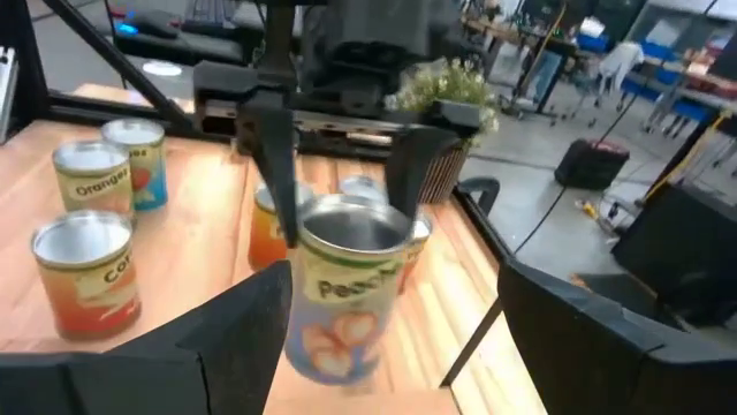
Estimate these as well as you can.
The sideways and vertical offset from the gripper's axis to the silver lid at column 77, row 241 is 24 cm left and 7 cm down.
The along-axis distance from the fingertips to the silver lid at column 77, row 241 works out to 17 cm.
